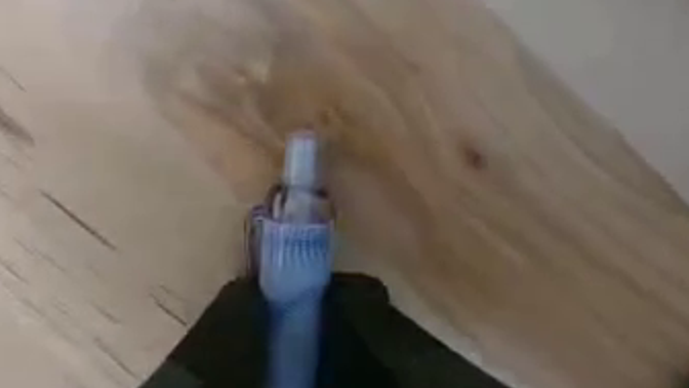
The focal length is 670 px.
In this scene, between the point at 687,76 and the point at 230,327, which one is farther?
the point at 687,76

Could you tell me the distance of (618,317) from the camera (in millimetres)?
111

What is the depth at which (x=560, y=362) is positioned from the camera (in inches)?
4.41

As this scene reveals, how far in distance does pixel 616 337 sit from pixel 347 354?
48 millimetres

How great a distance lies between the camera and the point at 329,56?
9.9cm

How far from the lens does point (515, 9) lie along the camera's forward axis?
0.100 metres

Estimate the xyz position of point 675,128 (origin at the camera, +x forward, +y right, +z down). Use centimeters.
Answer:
(10.5, 4.6, -0.9)

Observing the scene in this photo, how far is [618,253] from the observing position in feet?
0.356

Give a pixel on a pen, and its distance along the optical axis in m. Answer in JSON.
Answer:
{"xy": [286, 302], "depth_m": 0.098}

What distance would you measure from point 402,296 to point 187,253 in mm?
35

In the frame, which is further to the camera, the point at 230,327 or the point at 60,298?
the point at 60,298

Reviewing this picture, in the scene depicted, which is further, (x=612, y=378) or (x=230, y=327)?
(x=612, y=378)

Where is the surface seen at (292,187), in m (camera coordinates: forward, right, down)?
(0.100, -0.008, -0.001)

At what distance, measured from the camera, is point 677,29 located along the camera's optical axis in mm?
102

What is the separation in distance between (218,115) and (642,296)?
70 mm

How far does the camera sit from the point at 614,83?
10.3 cm

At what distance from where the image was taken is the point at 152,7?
9.5 centimetres
